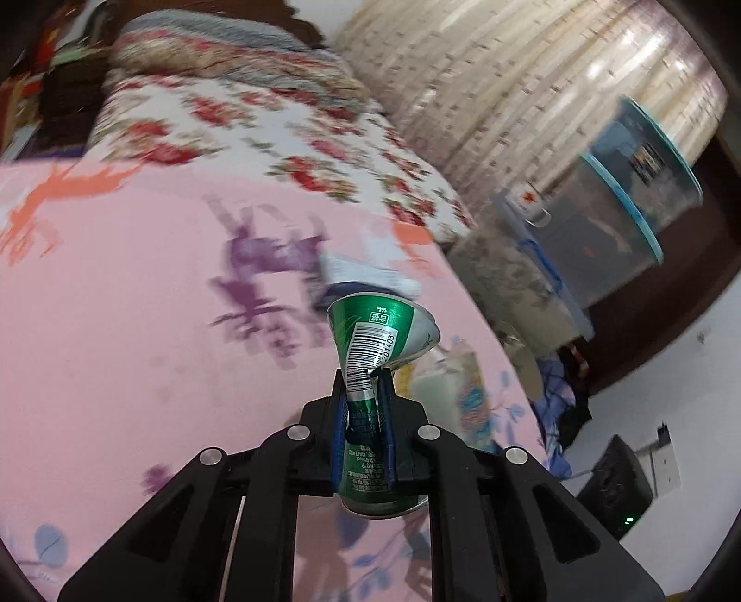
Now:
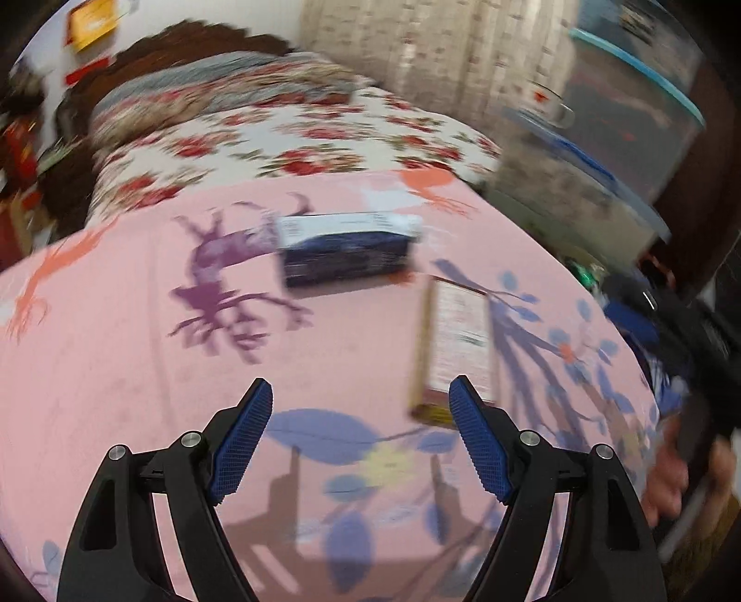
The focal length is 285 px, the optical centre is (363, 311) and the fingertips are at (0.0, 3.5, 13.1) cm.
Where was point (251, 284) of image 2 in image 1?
[282, 295]
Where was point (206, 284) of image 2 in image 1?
[243, 284]
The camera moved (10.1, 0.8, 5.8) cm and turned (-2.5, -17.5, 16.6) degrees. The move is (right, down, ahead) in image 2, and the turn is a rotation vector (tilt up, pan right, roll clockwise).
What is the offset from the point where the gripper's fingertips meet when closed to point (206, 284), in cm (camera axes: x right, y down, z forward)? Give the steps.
Match in image 1: (243, 284)
Lens distortion: too large to triangulate
Estimated depth ~ 22.4 cm
Right of the camera ~ -13.9 cm
Down from the camera ~ -2.4 cm
Offset = (right, down, depth) - fingertips = (-13.9, -2.4, 22.4) - (0.0, 3.5, 13.1) = (-13.9, -5.9, 9.3) cm
Between the fingers? no
